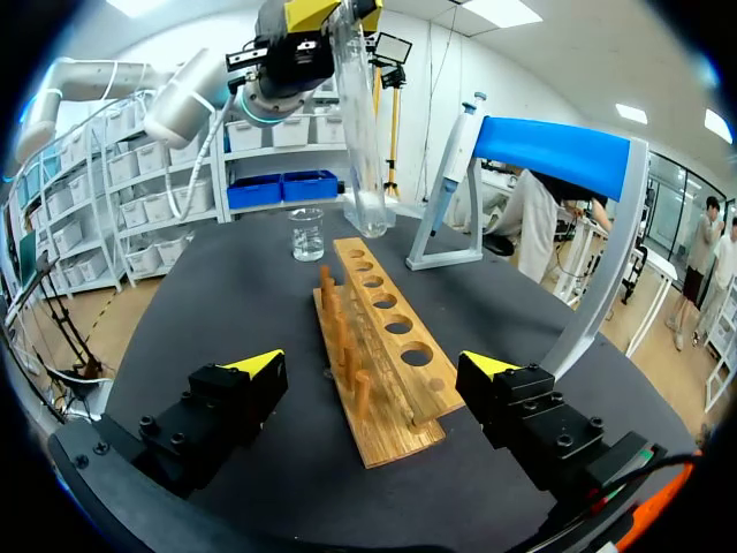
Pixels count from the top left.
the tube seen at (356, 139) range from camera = 131 mm
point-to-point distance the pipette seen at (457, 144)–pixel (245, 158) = 2217 mm
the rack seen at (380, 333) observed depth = 167 mm
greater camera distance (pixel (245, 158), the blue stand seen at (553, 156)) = Pixel (245, 158)
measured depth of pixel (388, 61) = 1275 mm
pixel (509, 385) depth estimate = 64 mm
